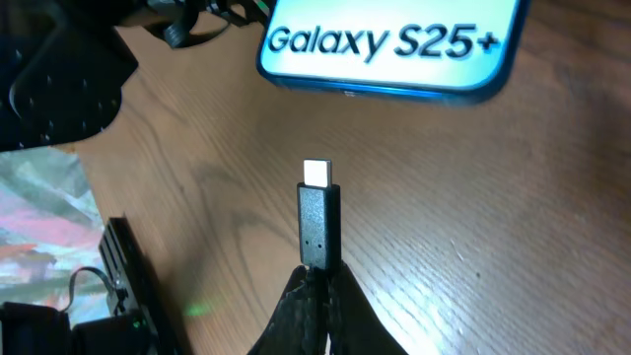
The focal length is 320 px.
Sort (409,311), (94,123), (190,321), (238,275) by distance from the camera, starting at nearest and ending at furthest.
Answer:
(94,123), (409,311), (238,275), (190,321)

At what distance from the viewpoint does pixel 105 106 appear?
17.0cm

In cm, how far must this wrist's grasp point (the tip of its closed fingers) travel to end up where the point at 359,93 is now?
6.1

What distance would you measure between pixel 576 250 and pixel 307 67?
6.32 inches

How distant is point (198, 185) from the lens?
0.384m

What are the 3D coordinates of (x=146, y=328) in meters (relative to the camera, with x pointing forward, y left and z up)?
(0.371, 0.194, -0.179)

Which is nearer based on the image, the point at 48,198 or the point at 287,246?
the point at 287,246

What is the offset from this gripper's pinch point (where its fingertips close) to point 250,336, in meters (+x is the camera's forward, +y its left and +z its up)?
(0.204, 0.058, -0.116)

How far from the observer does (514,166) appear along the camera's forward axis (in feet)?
0.584

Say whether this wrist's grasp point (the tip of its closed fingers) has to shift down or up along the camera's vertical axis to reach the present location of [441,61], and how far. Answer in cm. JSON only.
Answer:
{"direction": "up", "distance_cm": 6.3}

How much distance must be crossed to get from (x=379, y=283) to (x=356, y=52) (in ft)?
0.573

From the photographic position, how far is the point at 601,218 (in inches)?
5.99

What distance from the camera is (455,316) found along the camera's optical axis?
0.619 feet

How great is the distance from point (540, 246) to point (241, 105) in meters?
0.291

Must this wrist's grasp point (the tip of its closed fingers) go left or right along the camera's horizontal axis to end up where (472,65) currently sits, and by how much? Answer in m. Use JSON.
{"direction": "right", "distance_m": 0.037}

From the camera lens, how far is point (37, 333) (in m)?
0.311

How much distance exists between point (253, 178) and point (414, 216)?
6.63 inches

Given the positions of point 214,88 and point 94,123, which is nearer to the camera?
point 94,123

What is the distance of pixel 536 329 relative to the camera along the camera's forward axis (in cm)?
16.3

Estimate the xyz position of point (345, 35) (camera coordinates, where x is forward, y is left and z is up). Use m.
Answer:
(0.093, -0.010, 0.041)

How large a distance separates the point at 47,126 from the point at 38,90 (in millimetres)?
19

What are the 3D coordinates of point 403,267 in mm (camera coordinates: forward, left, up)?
(213, -61, -61)

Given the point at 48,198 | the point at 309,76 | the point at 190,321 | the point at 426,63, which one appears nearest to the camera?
the point at 426,63

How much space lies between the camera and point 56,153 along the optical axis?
76.3 centimetres

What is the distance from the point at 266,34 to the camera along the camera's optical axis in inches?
4.37

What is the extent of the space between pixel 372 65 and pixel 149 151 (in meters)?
0.475

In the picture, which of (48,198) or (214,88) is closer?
(214,88)
